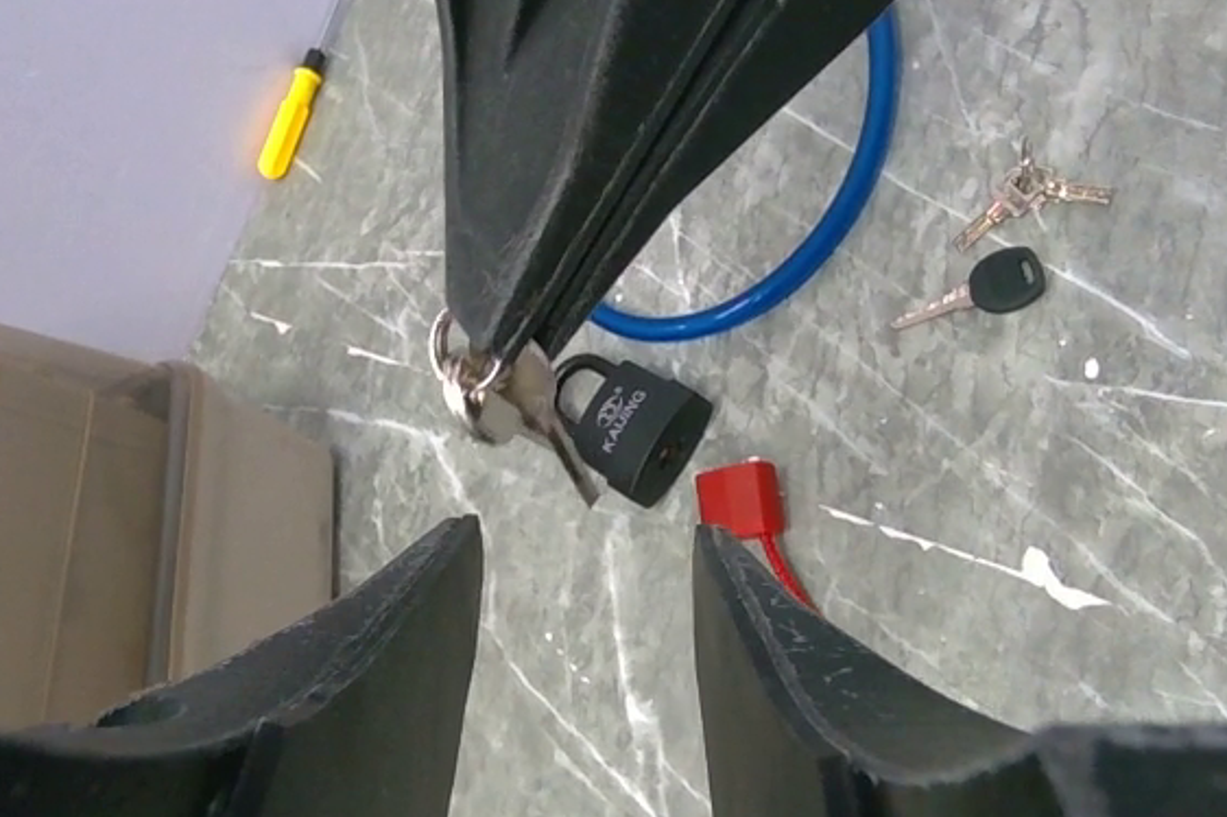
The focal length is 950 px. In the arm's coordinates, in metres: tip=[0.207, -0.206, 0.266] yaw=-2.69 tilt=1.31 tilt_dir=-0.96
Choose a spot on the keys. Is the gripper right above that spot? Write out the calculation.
Keys: pixel (505, 398)
Spot straight below the gripper: (943, 695)
Error right in the picture ~ 0.003 m
Error up in the picture ~ 0.014 m
Picture right, in the arm's axes = (cos(yaw), sin(yaw)) = (cos(-2.69), sin(-2.69)) = (-0.900, -0.436)
Picture up, in the arm's axes = (-sin(yaw), cos(yaw)) = (0.436, -0.900)
Move = error right * picture right + error up * picture up = 0.003 * (-0.900, -0.436) + 0.014 * (0.436, -0.900) = (0.003, -0.014) m
Target = tip + move = (0.207, -0.206) + (0.003, -0.014) = (0.210, -0.220) m
Length of the move = sqrt(0.003**2 + (-0.014)**2) = 0.014 m
Lined up (within 0.02 m)? 0.014 < 0.02, so yes
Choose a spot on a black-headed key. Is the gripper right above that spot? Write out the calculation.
Black-headed key: pixel (994, 285)
Spot straight below the gripper: (943, 695)
Error right in the picture ~ 0.041 m
Error up in the picture ~ 0.161 m
Picture right, in the arm's axes = (cos(yaw), sin(yaw)) = (cos(-2.69), sin(-2.69)) = (-0.900, -0.436)
Picture up, in the arm's axes = (-sin(yaw), cos(yaw)) = (0.436, -0.900)
Move = error right * picture right + error up * picture up = 0.041 * (-0.900, -0.436) + 0.161 * (0.436, -0.900) = (0.033, -0.163) m
Target = tip + move = (0.207, -0.206) + (0.033, -0.163) = (0.240, -0.369) m
Length of the move = sqrt(0.033**2 + (-0.163)**2) = 0.166 m
Lined up (within 0.02 m)? 0.166 >= 0.02, so no
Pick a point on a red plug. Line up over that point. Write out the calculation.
Red plug: pixel (741, 494)
Spot straight below the gripper: (943, 695)
Error right in the picture ~ -0.069 m
Error up in the picture ~ 0.084 m
Picture right, in the arm's axes = (cos(yaw), sin(yaw)) = (cos(-2.69), sin(-2.69)) = (-0.900, -0.436)
Picture up, in the arm's axes = (-sin(yaw), cos(yaw)) = (0.436, -0.900)
Move = error right * picture right + error up * picture up = -0.069 * (-0.900, -0.436) + 0.084 * (0.436, -0.900) = (0.099, -0.046) m
Target = tip + move = (0.207, -0.206) + (0.099, -0.046) = (0.306, -0.252) m
Length of the move = sqrt(0.099**2 + (-0.046)**2) = 0.109 m
Lined up already (within 0.02 m)? 0.109 >= 0.02, so no
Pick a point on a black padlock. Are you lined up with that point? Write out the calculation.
Black padlock: pixel (645, 424)
Spot straight below the gripper: (943, 695)
Error right in the picture ~ -0.111 m
Error up in the picture ~ 0.120 m
Picture right, in the arm's axes = (cos(yaw), sin(yaw)) = (cos(-2.69), sin(-2.69)) = (-0.900, -0.436)
Picture up, in the arm's axes = (-sin(yaw), cos(yaw)) = (0.436, -0.900)
Move = error right * picture right + error up * picture up = -0.111 * (-0.900, -0.436) + 0.120 * (0.436, -0.900) = (0.152, -0.060) m
Target = tip + move = (0.207, -0.206) + (0.152, -0.060) = (0.359, -0.266) m
Length of the move = sqrt(0.152**2 + (-0.060)**2) = 0.163 m
Lined up (within 0.02 m)? 0.163 >= 0.02, so no
